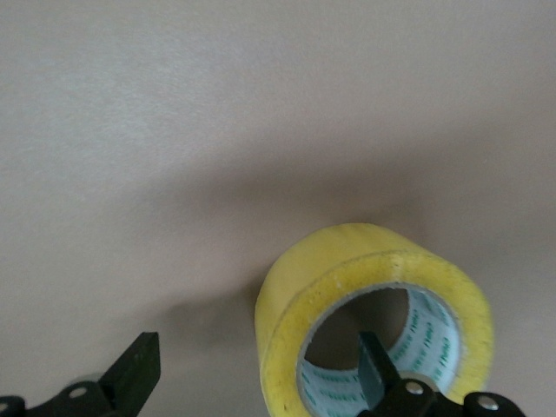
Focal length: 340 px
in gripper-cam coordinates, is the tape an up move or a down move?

Direction: up.

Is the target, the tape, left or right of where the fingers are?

Right, judging by the image.

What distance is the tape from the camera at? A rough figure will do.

Roughly 13 cm.

